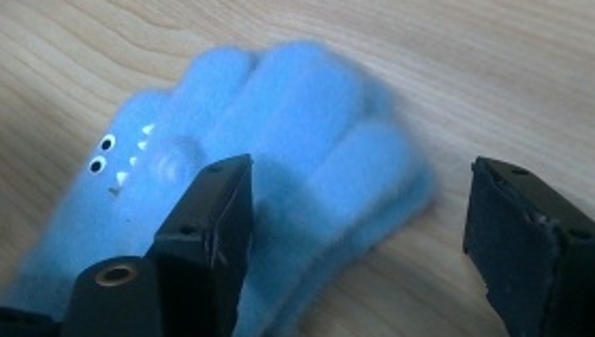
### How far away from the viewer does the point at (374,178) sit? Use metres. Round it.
Around 0.09 m.

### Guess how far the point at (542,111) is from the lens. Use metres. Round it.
0.12 m, roughly.

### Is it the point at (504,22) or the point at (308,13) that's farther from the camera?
The point at (308,13) is the farther one.

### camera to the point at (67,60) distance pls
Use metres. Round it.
Estimated at 0.17 m.

